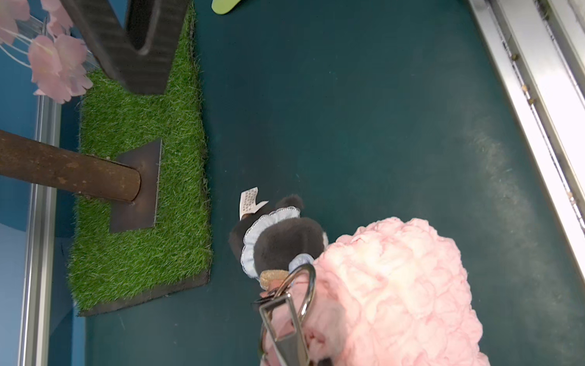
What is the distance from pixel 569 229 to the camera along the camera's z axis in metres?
0.185

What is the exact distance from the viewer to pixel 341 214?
27.8 cm

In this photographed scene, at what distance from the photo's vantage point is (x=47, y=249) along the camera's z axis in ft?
1.571

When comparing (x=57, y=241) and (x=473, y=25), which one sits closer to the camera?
(x=473, y=25)

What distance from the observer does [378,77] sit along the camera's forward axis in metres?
0.294

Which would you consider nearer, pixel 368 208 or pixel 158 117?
pixel 368 208

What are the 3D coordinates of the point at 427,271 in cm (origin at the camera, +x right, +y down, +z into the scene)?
(6.7, 4.1, 12.2)

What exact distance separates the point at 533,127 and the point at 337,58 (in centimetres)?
20.8

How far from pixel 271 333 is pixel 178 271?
33.1cm

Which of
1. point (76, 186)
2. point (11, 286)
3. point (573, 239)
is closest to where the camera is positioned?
point (573, 239)

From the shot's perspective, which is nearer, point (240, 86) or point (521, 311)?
point (521, 311)

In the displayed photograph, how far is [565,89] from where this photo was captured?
20.9cm

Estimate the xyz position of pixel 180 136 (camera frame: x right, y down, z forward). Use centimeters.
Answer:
(-17.3, -6.6, 42.9)

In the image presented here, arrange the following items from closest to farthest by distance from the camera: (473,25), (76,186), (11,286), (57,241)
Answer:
(473,25)
(76,186)
(11,286)
(57,241)

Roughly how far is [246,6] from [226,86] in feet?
0.396

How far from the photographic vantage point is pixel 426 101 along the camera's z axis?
26.2cm

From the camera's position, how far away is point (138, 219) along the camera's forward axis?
437 millimetres

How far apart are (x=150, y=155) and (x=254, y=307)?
0.306m

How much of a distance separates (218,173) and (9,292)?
412mm

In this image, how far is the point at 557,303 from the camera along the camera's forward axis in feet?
0.582

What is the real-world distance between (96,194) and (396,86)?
0.430 m

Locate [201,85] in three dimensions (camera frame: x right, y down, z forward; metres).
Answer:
(-0.144, -0.143, 0.445)

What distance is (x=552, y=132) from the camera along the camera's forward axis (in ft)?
0.674
